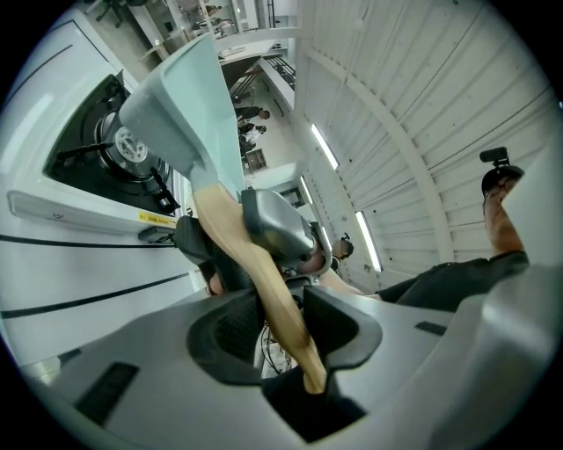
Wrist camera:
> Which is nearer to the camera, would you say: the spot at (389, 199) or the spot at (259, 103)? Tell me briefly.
Looks like the spot at (389, 199).
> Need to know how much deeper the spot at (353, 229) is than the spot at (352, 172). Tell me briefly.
About 2.5 ft.
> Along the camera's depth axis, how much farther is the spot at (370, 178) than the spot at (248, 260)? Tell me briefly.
Something like 6.7 ft.
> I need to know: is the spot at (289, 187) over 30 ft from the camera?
Nope
